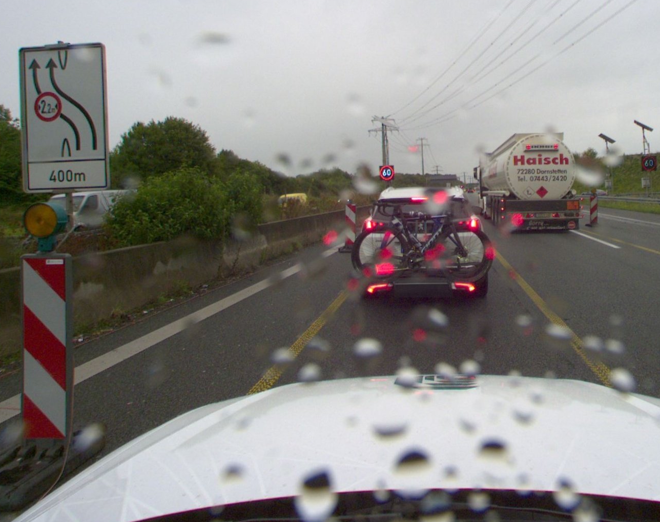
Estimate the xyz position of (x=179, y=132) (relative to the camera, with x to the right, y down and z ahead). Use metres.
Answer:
(-19.93, -17.59, 71.30)

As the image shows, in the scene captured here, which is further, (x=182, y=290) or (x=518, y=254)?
(x=518, y=254)

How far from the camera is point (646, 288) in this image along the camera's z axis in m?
6.70

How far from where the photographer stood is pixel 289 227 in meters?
13.2

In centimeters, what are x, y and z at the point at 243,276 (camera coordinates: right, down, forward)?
(-146, 23, 962)

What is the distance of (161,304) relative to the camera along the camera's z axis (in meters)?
7.47

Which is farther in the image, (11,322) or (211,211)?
(211,211)

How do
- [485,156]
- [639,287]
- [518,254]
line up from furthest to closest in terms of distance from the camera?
[485,156]
[518,254]
[639,287]

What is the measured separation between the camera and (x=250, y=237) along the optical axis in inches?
431

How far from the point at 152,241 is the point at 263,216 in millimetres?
3162

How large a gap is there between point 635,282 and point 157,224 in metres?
7.59

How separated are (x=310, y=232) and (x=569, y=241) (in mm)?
7343

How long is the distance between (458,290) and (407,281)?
61cm

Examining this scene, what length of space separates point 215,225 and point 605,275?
22.0 ft

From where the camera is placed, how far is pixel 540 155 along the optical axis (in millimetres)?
14791

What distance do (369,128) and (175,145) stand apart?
211ft

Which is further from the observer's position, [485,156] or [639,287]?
[485,156]

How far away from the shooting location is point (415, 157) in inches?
231

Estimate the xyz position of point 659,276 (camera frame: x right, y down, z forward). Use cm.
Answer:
(547, 31, 753)

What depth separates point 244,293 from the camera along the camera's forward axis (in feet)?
26.1

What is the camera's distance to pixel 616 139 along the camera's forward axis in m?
39.8

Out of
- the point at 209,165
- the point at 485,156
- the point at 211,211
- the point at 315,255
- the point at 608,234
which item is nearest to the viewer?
the point at 211,211

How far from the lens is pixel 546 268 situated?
28.5 ft
